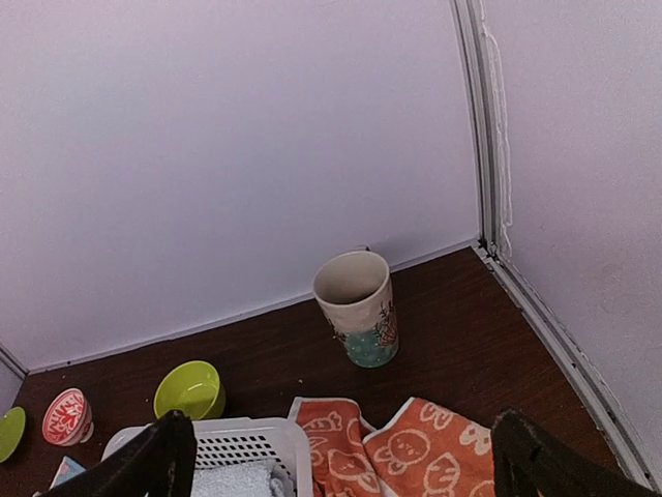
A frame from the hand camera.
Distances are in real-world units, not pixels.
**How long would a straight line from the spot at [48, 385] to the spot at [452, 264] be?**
It's about 91.2 centimeters.

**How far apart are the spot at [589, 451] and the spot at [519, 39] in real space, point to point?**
I get 47.3 centimeters.

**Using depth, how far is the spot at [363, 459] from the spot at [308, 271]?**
Just about 33.6 centimeters.

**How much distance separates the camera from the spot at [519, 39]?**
It's roughly 32.5 centimeters from the lens.

